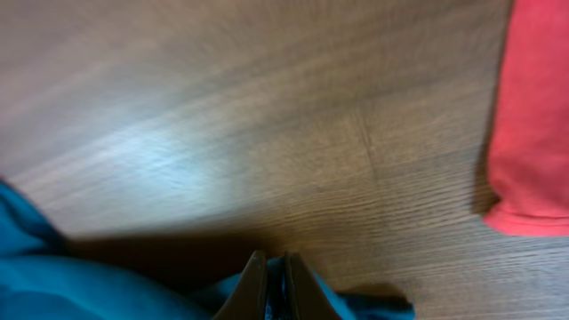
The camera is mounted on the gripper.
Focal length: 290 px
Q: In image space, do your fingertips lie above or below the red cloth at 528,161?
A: below
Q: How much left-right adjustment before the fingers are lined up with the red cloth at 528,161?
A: 16.1 cm to the right
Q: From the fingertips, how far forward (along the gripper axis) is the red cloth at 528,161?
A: about 9.8 cm
